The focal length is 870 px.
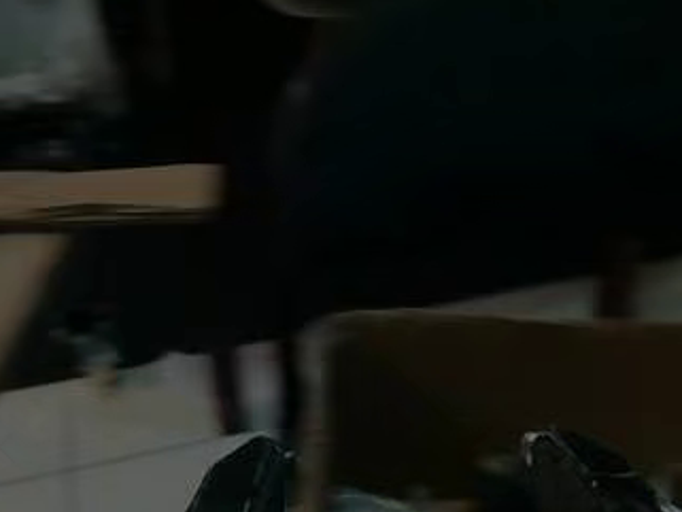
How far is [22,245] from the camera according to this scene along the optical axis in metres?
0.390

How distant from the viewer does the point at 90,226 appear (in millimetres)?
396

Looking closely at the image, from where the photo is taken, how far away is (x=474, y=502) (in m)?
0.557

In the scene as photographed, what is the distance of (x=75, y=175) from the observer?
42.3 cm

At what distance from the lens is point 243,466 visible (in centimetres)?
9.5
